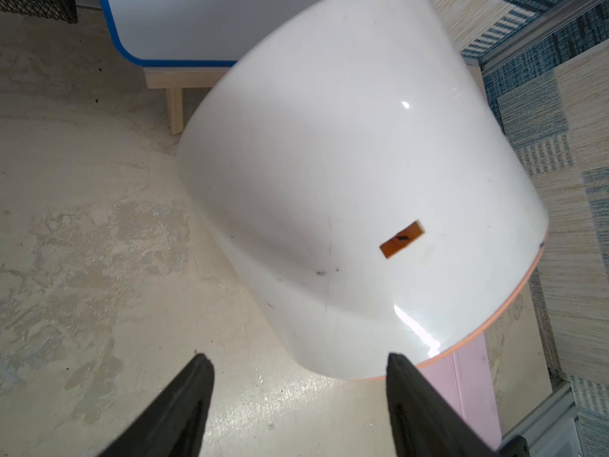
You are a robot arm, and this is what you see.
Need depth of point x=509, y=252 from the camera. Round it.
About 13 centimeters
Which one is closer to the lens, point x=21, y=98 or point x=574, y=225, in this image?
Point x=21, y=98
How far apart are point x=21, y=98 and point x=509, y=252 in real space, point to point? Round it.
About 43 centimeters
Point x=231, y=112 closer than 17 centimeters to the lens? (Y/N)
Y
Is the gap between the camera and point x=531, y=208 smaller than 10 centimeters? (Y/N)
N
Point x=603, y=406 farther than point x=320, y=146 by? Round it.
About 41 centimeters
